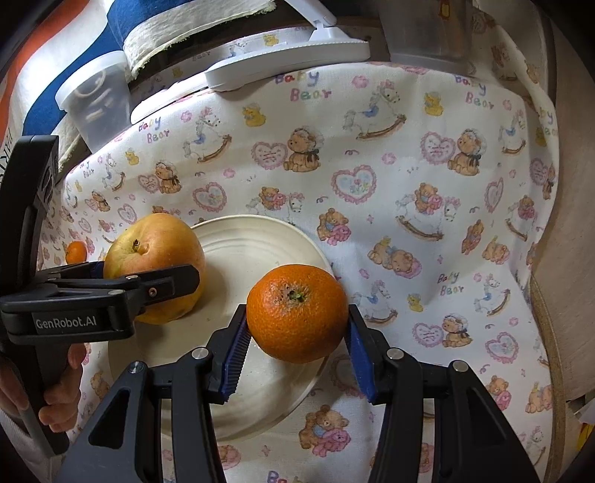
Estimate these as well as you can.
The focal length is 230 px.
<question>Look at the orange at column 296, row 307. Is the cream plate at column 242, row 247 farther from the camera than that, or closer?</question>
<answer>Farther</answer>
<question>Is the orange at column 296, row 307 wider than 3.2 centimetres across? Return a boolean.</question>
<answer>True</answer>
